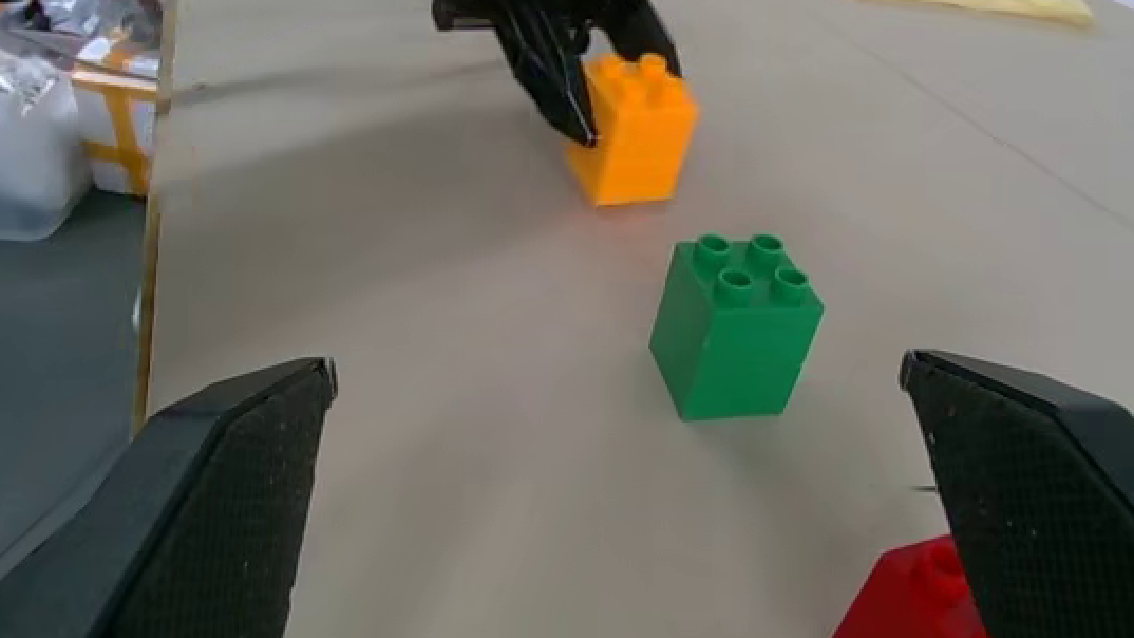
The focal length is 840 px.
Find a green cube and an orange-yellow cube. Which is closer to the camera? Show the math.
Green cube: pixel (740, 313), depth: about 20.7 cm
Orange-yellow cube: pixel (643, 102), depth: about 28.6 cm
Comparison: 20.7 < 28.6
Closer to the camera: green cube
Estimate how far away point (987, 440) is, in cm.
8.5
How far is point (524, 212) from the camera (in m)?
0.30
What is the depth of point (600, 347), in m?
0.25
